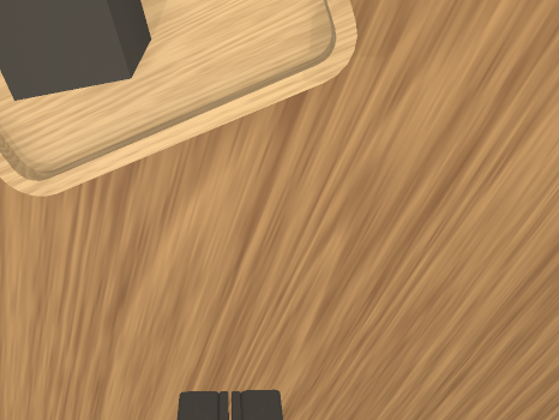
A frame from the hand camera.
How far is the block at <55, 3> from me, looking through this camera?
(A) 2.8 inches
(B) 4.7 inches
B
Depth of the spot at pixel <100, 353> minus depth of the spot at pixel <481, 93>?
(A) 2.5 inches
(B) 1.6 inches
A
Estimate the camera's range to the tray at <199, 67>.
(A) 1.9 inches
(B) 3.6 inches
(C) 7.1 inches
C
How far from the camera would you say the spot at pixel <61, 171> is?
(A) 3.7 inches
(B) 7.5 inches
B
How far does the camera sit from the spot at pixel <106, 228>?
(A) 8.6 inches
(B) 16.8 inches
(C) 63.2 inches
(D) 32.5 inches
A
Let me know how far beyond the spot at pixel <133, 15> the spot at pixel <138, 377> sits along the viewing direction.
(A) 1.1 inches
(B) 5.2 inches
(C) 2.4 inches
(D) 0.5 inches
B
Camera distance of the spot at pixel <224, 210>?
(A) 18.3 inches
(B) 4.1 inches
(C) 8.7 inches
C
How far do you reckon the block at <55, 3> is from the tray at <199, 67>?
(A) 11.8 inches
(B) 2.6 inches
(C) 5.5 inches
B
